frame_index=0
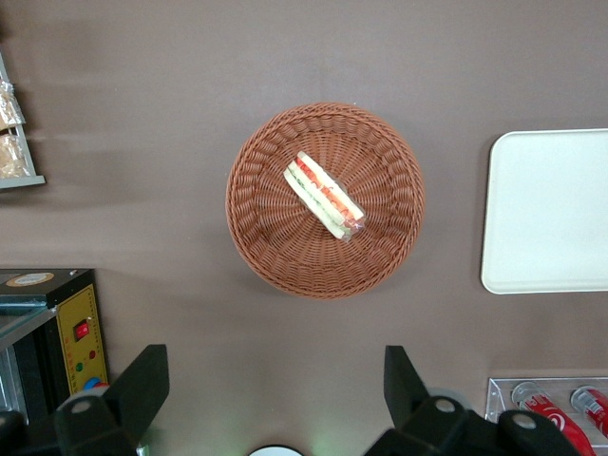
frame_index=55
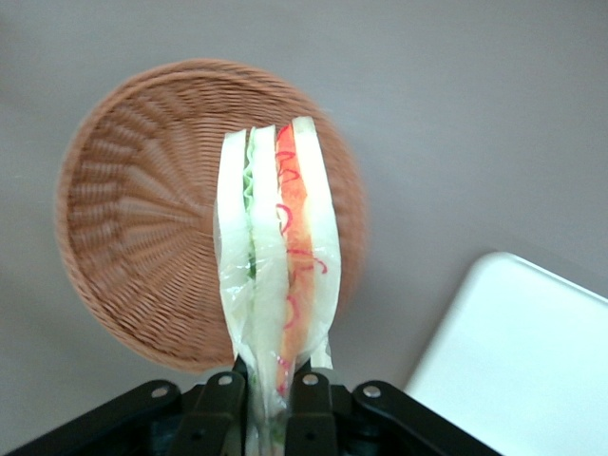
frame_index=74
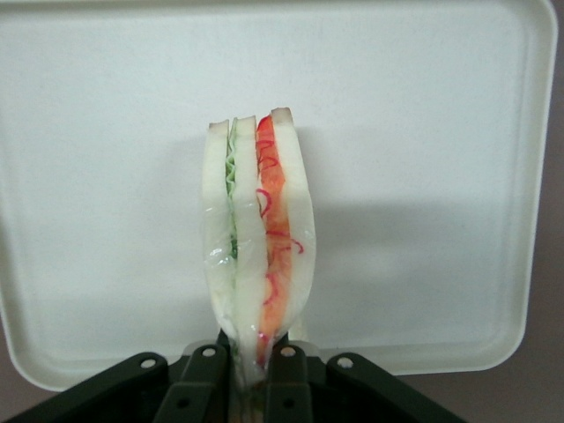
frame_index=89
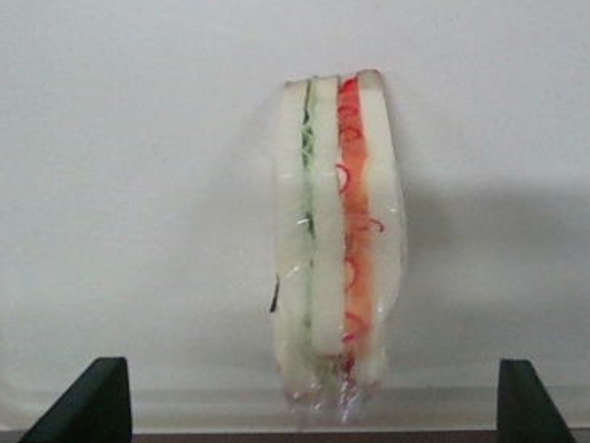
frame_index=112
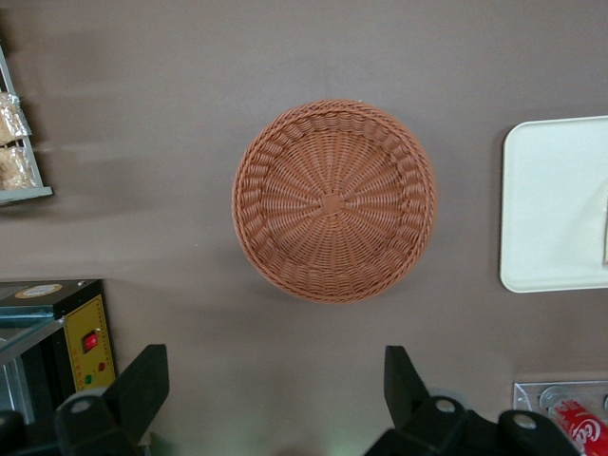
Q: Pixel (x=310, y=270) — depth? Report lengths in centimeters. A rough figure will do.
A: 59 cm from the camera.
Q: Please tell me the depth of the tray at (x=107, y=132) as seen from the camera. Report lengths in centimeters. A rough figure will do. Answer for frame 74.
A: Maybe 23 cm.
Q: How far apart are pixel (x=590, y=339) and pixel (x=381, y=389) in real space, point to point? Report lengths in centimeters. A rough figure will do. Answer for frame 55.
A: Roughly 39 cm in a straight line.
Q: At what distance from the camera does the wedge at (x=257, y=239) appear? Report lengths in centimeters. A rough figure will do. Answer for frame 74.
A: 14 cm from the camera.
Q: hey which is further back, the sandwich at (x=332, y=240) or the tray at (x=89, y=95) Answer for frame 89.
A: It would be the tray.
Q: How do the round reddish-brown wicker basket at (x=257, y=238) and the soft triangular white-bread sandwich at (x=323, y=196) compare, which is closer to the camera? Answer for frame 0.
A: The soft triangular white-bread sandwich is closer.
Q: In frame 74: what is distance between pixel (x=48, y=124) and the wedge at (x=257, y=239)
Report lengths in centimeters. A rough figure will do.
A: 19 cm
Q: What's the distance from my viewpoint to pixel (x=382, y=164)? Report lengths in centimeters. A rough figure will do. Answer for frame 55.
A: Around 37 cm.
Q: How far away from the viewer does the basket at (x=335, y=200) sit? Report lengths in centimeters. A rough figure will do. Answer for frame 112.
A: The camera is 57 cm from the basket at (x=335, y=200).
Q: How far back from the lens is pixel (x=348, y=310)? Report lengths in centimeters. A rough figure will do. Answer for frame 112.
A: Approximately 62 cm.
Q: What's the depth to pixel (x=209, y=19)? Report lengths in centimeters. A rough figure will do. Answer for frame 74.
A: Maybe 22 cm.
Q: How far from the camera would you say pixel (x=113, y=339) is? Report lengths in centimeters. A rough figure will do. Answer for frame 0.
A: That's 66 cm.
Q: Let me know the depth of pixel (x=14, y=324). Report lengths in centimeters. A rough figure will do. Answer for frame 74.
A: Its depth is about 25 cm.
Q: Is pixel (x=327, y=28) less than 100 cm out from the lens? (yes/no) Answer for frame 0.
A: Yes.
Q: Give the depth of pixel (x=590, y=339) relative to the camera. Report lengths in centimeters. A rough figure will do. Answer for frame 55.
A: About 38 cm.
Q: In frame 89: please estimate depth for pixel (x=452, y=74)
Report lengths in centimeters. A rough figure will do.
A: Pixel (x=452, y=74) sits about 29 cm away.
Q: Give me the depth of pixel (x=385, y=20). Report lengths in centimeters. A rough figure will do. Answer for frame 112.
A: Close to 53 cm.
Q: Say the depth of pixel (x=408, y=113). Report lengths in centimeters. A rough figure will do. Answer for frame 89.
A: Pixel (x=408, y=113) sits about 29 cm away.
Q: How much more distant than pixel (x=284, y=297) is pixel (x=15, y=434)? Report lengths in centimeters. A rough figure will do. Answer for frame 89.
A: Roughly 9 cm farther from the camera.
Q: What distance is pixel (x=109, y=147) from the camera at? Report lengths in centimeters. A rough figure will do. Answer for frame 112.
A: It's 58 cm away.
